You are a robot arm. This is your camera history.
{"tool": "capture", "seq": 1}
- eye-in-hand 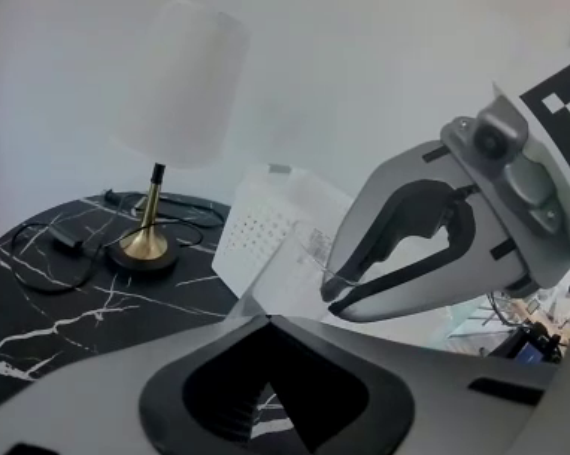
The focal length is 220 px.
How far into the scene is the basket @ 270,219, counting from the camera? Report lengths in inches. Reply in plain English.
About 12.5 inches.
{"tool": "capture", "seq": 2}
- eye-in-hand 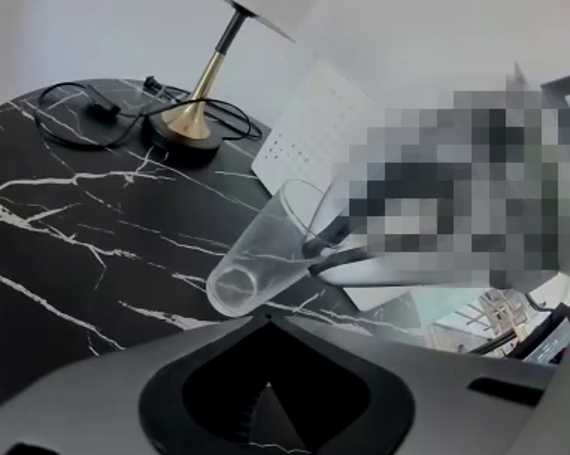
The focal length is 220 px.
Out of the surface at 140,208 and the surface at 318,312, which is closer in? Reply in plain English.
The surface at 140,208, it seems.
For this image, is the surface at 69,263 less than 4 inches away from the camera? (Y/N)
N
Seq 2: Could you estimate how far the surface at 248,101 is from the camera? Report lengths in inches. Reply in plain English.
Estimated at 21.9 inches.
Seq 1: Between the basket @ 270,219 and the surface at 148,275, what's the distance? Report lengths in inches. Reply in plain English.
Looks like 9.0 inches.
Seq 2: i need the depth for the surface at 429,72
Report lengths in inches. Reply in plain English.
Approximately 20.1 inches.
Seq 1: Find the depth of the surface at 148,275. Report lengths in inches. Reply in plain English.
It's 13.3 inches away.
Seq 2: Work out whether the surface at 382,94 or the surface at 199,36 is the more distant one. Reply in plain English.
The surface at 382,94 is the farther one.
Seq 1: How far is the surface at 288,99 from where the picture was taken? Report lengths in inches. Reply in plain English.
I'd say 21.0 inches.
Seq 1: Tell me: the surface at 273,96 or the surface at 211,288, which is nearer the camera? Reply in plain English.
the surface at 211,288
